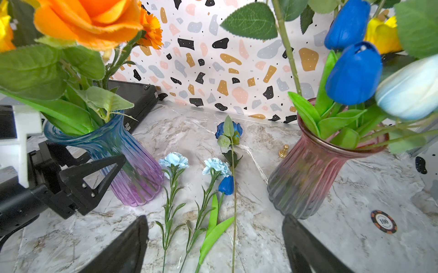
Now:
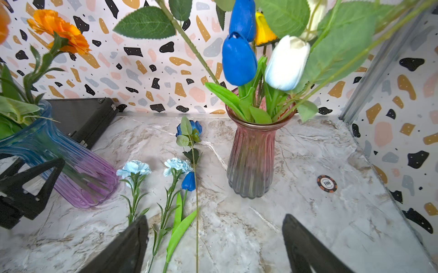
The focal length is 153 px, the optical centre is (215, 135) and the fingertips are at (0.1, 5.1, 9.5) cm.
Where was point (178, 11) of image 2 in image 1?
[284, 10]
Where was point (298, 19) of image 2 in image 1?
out of view
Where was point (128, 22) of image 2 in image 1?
[236, 18]
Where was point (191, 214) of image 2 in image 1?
[228, 220]
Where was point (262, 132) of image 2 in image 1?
[337, 155]
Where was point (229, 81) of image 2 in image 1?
[334, 97]
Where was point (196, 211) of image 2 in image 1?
[233, 218]
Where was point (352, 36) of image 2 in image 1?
out of view
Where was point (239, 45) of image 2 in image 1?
[370, 60]
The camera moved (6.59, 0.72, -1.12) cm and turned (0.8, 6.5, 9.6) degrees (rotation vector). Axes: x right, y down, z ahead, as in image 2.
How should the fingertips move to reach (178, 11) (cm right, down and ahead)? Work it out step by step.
Same point in image 1: (284, 10)
Lens distortion: small
With the camera's turn undone = (284, 10) rotated by (-0.8, -6.5, -9.6) degrees = (243, 10)
Parallax in x = 243 - 178 = 65 px
Pixels from centre = 243 - 215 = 28 px
Depth = (focal length × move right - pixels from centre × move ahead) / parallax = (153 × 6.59 - 28 × (-1.12)) / 65 = (1008.27 - (-31.36)) / 65 = 1039.63 / 65 = 16.0 cm
Right of the camera ≈ -3.9 cm
Down from the camera ≈ -12.1 cm
Offset = (right, down, depth) - fingertips = (-3.9, -12.1, 16.0) - (0.1, 5.1, 9.5) = (-4.0, -17.2, 6.5) cm
Would the fingertips close on that exact spot? no
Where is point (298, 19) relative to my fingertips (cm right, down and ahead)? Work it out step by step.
Same point in image 1: out of view, so can't triangulate
Estimated depth ≈ 14.5 cm
Right of the camera ≈ 7.9 cm
Down from the camera ≈ -10.3 cm
Offset = (right, down, depth) - fingertips = (7.9, -10.3, 14.5) - (0.1, 5.1, 9.5) = (7.8, -15.4, 5.0) cm
Would the fingertips close on that exact spot? no
